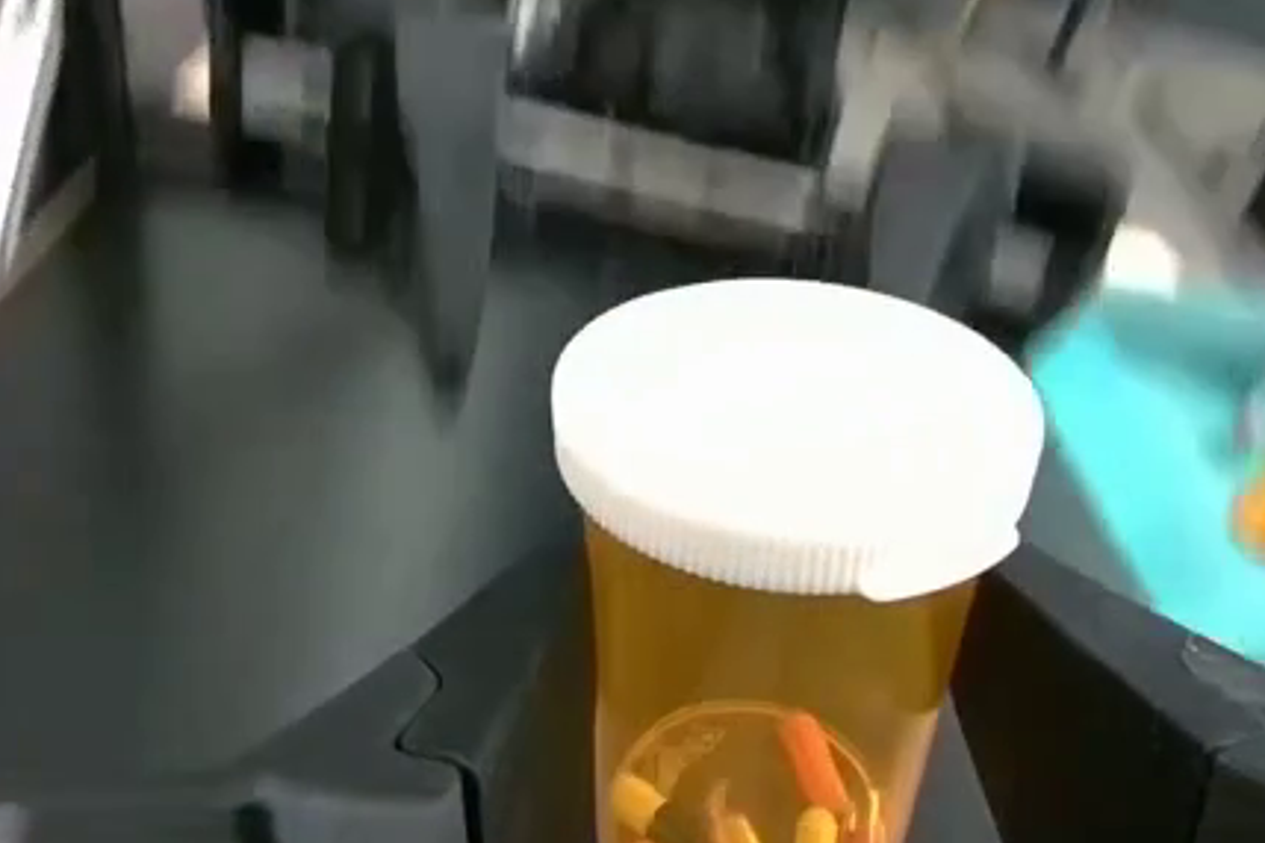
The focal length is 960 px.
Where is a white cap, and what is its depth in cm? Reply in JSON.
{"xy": [797, 425], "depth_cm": 8.2}
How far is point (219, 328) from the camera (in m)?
0.44
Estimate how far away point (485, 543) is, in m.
0.38
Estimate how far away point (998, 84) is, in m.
3.93
